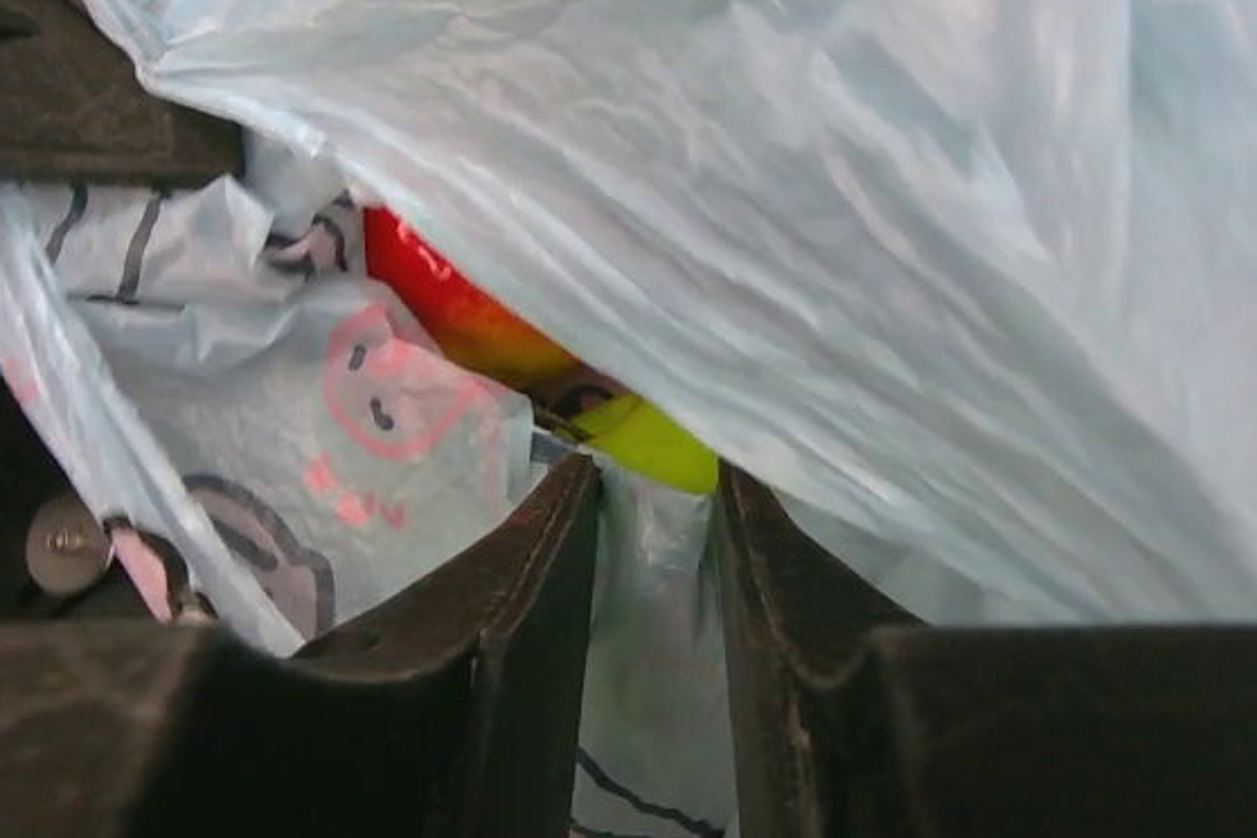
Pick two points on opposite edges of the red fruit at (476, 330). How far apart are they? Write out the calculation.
Actual size ≈ 3.9 cm
Endpoints: (366, 243), (539, 380)
Apparent size = √((539 − 366)² + (380 − 243)²) = 221 px
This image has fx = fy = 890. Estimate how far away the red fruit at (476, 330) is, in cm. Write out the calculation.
Depth = focal length × actual size / apparent size = 890 × 3.9 / 221 = 15.7 cm
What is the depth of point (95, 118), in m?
0.139
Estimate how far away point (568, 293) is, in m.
0.130
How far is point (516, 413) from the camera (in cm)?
14.4
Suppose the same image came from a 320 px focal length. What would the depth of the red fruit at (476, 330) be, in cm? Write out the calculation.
Depth = focal length × actual size / apparent size = 320 × 3.9 / 221 = 5.6 cm
